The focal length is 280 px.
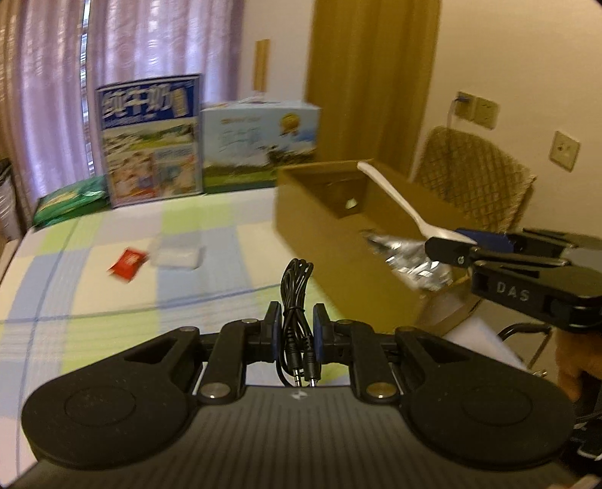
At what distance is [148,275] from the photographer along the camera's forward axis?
0.403 m

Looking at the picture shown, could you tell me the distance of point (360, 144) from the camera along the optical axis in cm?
89.3

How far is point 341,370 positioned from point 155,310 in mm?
261

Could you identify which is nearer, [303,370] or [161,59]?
[303,370]

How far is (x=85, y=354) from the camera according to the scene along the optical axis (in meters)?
0.267

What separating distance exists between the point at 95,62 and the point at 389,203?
148.3cm

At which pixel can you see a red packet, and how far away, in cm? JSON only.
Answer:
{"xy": [126, 264], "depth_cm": 39.1}

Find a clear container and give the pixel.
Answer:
(177, 256)

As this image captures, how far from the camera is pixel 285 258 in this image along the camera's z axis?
0.477 metres

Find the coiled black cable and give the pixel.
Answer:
(297,320)

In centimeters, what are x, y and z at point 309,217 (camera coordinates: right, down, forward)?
(1.3, -3.8, 39.9)

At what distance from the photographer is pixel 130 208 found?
553 millimetres

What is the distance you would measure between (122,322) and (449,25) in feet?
4.017

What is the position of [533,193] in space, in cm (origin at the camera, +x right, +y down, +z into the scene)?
(68.1, -14.5, 61.5)

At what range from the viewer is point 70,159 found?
1102 mm

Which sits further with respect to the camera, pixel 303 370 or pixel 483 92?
pixel 483 92

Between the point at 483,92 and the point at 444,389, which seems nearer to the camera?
the point at 444,389

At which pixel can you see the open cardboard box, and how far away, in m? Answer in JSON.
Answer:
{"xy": [328, 240], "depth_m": 0.368}

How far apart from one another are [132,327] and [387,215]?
0.494m

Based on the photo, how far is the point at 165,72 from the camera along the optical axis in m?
1.121

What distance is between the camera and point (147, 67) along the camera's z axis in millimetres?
1075
